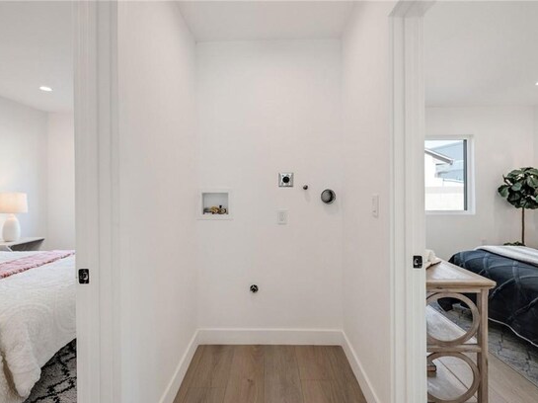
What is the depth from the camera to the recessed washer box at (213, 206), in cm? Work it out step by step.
Edge pixels: (199, 204), (230, 204)
Physical span across the line of sight ≈ 26.0 cm
Apparent span = 230 − 199 = 31 px
Focal length ≈ 290 px
Distance from the camera = focal length × physical span / apparent span = 290 × 26.0 / 31 = 243.2 cm
